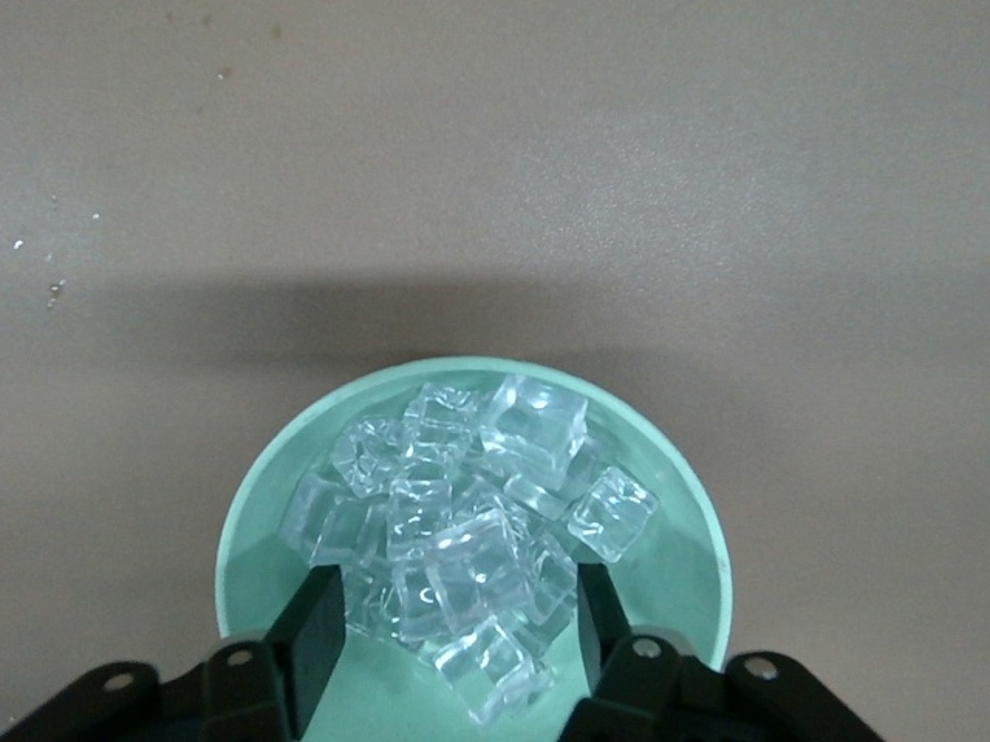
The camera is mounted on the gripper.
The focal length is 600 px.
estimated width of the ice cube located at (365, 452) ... 2.0 cm.
